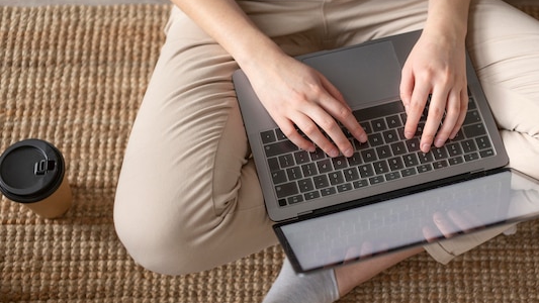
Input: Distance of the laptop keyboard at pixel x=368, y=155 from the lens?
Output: Roughly 122cm
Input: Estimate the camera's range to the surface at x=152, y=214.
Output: Roughly 119cm
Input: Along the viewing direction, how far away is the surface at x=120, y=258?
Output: Roughly 142cm
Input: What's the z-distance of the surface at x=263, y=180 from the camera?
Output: Roughly 120cm
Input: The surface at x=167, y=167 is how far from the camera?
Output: Roughly 120cm
